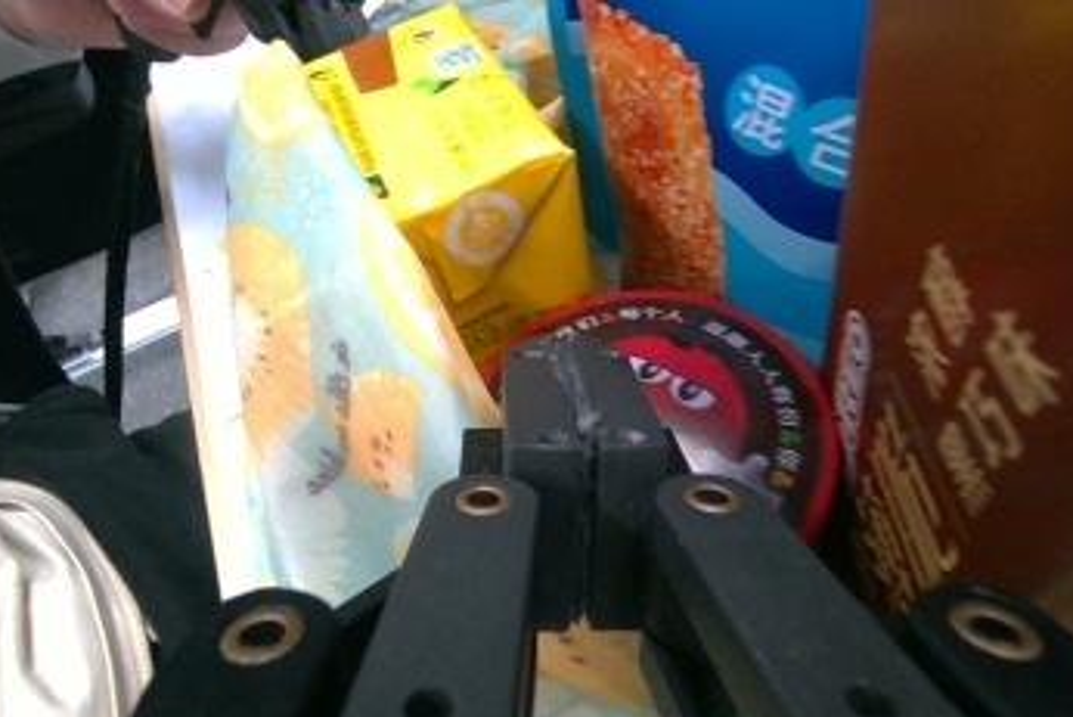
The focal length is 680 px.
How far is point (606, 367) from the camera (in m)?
0.09
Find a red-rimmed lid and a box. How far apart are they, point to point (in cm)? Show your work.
Red-rimmed lid: at (733, 389), depth ≈ 11.7 cm
Box: at (469, 166), depth ≈ 11.5 cm
Offset in the image plane ≈ 5.9 cm
Depth offset = 11.7 - 11.5 = 0.2 cm
Straight-line distance = sqrt(offset in the image plane^2 + depth offset^2) = sqrt(5.9^2 + 0.2^2) = 5.9 cm
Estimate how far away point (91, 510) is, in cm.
28.0
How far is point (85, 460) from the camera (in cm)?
30.1
